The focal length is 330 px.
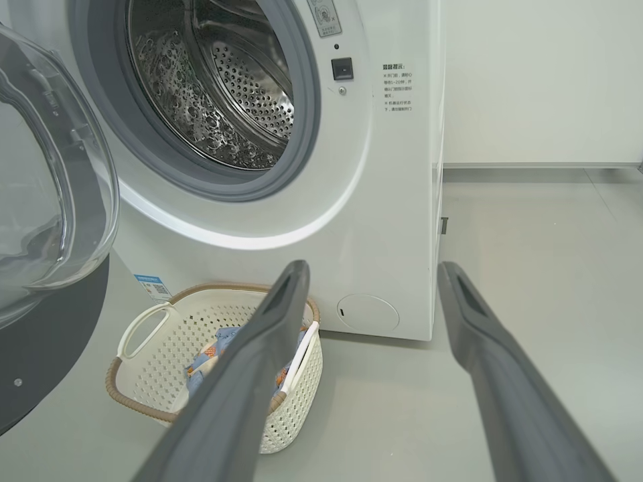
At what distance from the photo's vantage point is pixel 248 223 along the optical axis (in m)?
0.501

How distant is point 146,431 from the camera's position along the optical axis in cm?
54.2

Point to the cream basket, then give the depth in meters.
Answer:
(153, 361), 0.532 meters

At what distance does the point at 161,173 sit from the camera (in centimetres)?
48.3

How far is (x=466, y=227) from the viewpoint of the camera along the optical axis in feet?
2.625

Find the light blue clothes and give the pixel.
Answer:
[213,351]

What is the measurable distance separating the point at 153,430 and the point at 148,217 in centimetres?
33.1

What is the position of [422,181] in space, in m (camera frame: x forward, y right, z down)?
(0.356, 0.110, -0.066)

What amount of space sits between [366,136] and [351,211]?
95 mm

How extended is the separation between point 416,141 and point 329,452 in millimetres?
418

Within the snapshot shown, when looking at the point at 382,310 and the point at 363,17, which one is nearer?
the point at 363,17

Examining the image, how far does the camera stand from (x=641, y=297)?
0.534m

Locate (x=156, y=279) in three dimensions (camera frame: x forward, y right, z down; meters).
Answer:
(0.638, -0.299, 0.070)

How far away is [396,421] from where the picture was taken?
0.466 m

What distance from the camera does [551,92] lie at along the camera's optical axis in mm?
746

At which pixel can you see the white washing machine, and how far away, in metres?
(367, 201), 0.393 metres

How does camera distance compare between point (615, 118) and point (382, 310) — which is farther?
point (615, 118)

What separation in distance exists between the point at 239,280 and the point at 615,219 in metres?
0.857

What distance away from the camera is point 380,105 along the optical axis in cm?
32.1

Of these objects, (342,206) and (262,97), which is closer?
(342,206)
